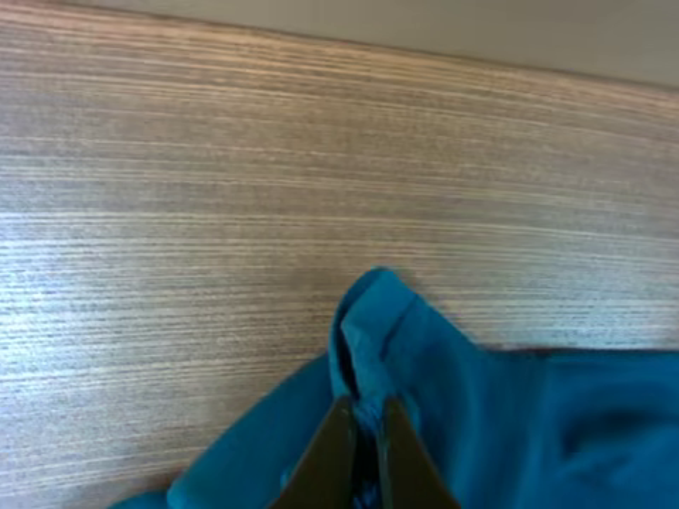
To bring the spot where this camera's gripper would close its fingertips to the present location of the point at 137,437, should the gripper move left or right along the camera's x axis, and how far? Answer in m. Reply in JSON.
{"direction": "left", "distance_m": 0.099}

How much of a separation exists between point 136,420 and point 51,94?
16.0 centimetres

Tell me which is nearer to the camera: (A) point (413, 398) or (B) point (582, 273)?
(A) point (413, 398)

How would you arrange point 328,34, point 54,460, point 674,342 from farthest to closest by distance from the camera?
point 674,342
point 328,34
point 54,460

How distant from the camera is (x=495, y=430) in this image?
0.806ft

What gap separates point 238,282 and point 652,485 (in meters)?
0.271

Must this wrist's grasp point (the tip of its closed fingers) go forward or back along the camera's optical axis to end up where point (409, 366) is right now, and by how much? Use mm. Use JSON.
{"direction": "forward", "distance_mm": 146}

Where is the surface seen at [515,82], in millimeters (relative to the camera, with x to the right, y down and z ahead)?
(106, -103, 268)

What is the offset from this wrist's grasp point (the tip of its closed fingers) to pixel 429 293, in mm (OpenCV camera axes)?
(44, -13, 153)

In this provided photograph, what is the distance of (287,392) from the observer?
0.230 metres

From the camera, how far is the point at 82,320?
0.721 ft

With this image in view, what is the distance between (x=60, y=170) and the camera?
8.81 inches

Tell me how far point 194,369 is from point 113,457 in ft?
0.169

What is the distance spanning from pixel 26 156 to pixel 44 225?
3.4 cm

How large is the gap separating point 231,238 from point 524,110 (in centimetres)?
18.5

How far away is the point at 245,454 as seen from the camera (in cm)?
22.1

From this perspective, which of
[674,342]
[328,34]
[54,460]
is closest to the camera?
[54,460]

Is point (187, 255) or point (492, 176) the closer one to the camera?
point (187, 255)

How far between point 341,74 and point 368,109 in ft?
0.078

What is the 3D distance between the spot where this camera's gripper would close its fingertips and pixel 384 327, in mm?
147

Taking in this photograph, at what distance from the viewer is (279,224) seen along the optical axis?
0.782 ft

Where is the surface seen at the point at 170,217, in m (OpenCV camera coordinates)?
(-0.082, -0.018, 0.230)

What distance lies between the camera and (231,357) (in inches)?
9.01

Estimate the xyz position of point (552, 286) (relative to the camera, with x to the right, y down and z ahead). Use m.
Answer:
(0.125, 0.019, 0.261)

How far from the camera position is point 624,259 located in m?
0.271

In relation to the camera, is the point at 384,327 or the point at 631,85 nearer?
the point at 384,327

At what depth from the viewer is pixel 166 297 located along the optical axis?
22.6 cm
